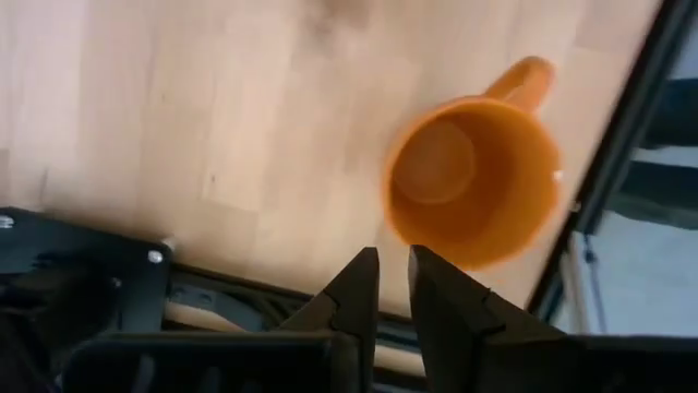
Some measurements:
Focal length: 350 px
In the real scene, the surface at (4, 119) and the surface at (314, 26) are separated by 24 cm, point to point.
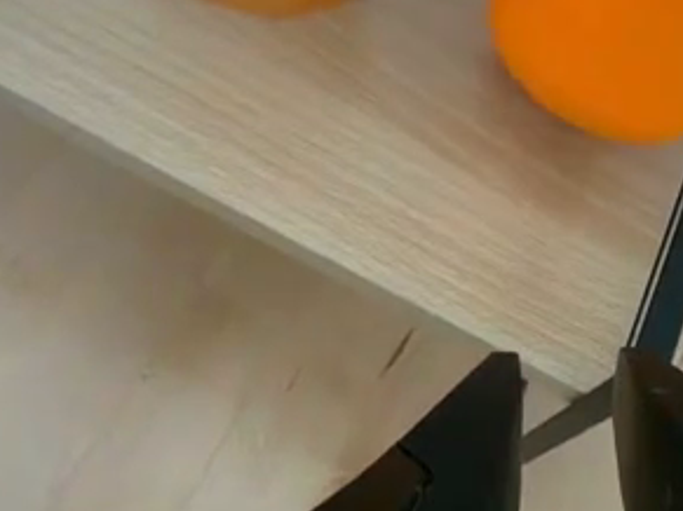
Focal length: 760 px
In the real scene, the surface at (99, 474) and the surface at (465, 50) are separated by 23 cm, point to point.
